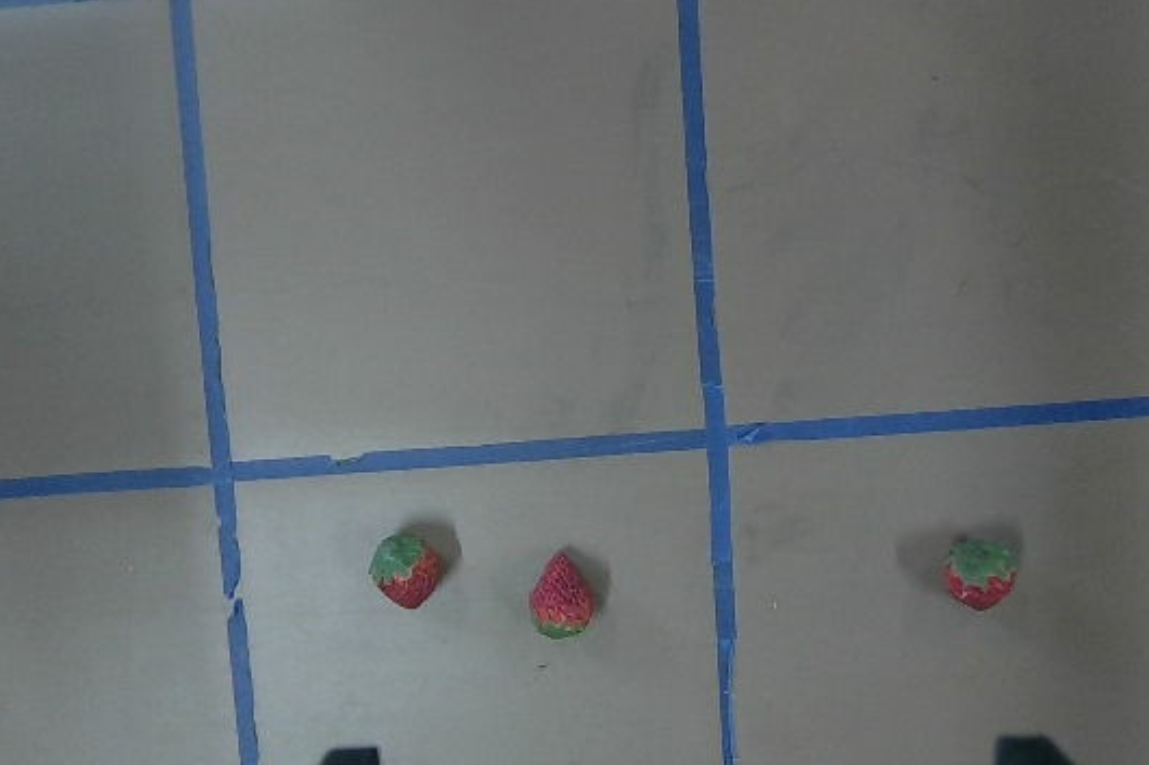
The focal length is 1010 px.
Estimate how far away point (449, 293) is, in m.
0.49
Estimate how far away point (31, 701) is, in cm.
50.5
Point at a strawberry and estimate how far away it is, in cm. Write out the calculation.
Location: (562, 597)
Opposite edges: (539, 579), (585, 625)
Apparent size = √((585 − 539)² + (625 − 579)²) = 65 px
True size ≈ 3.1 cm
Depth = focal length × true size ÷ apparent size = 1010 × 3.1 ÷ 65 = 48.2 cm
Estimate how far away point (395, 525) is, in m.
0.50
